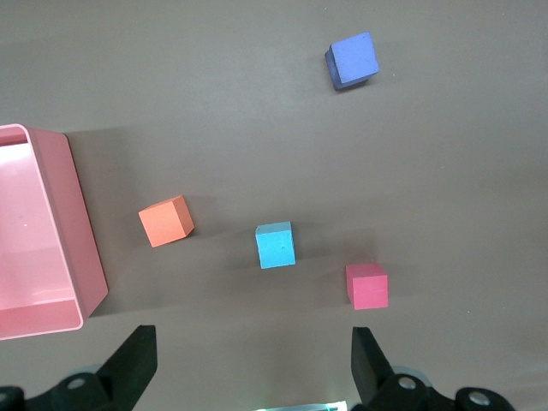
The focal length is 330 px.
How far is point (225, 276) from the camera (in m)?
0.616
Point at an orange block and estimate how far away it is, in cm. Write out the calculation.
Pixel: (166, 220)
Edge pixels: (144, 230), (189, 213)
Span in pixels = sqrt((189 - 144)^2 + (230 - 213)^2) = 48 px
Actual span: about 7.9 cm
Depth = focal length * actual span / span in pixels = 330 * 7.9 / 48 = 54.3 cm
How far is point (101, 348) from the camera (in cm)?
64.7
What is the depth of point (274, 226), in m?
0.574
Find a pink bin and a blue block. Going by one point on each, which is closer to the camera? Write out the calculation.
Pink bin: pixel (52, 276), depth: about 61.0 cm
Blue block: pixel (275, 237), depth: about 53.5 cm
Compare the depths: 53.5 < 61.0
Closer: blue block
